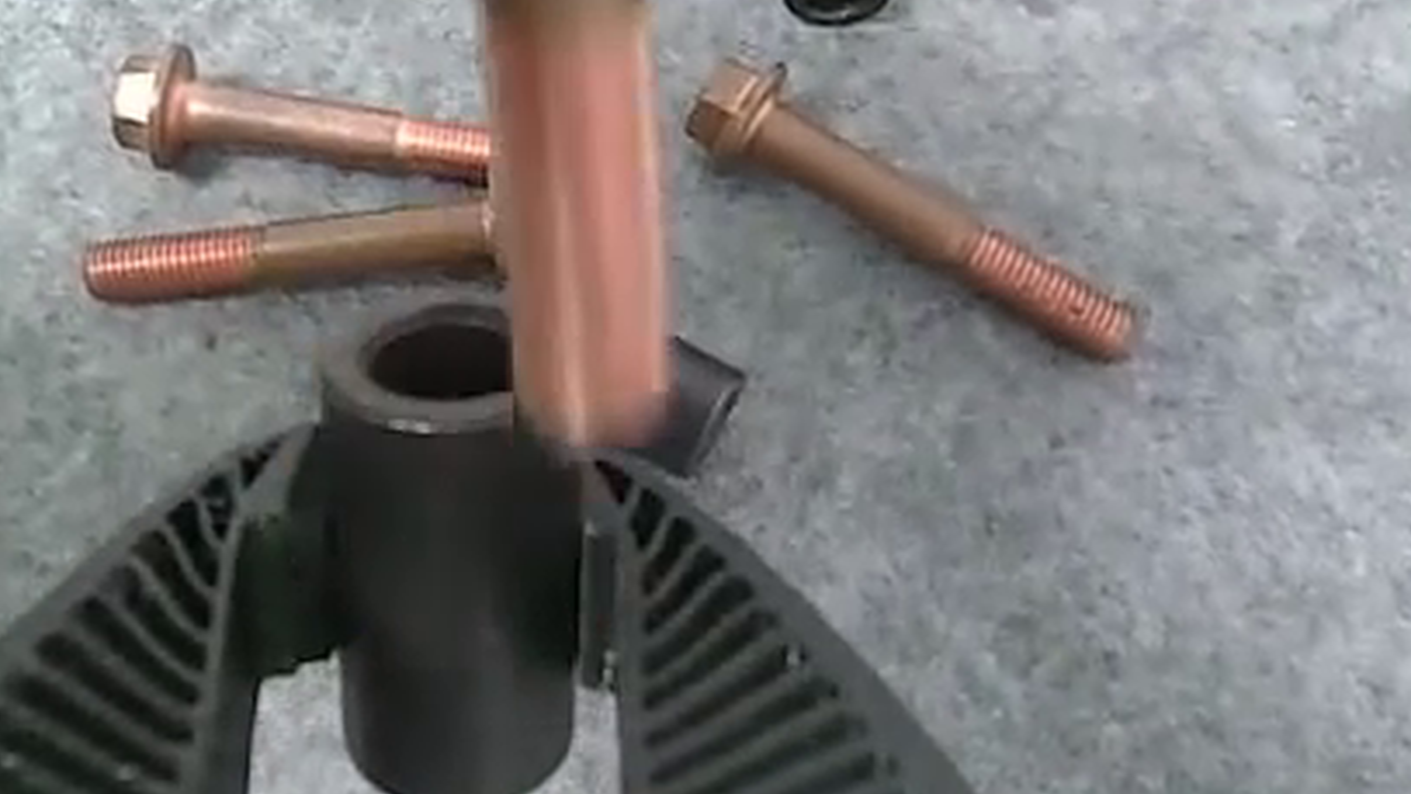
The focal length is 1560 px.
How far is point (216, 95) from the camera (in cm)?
25.1
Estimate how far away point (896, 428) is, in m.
0.238
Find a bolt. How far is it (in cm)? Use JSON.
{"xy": [740, 119], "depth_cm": 24.3}
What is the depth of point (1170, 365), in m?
0.240
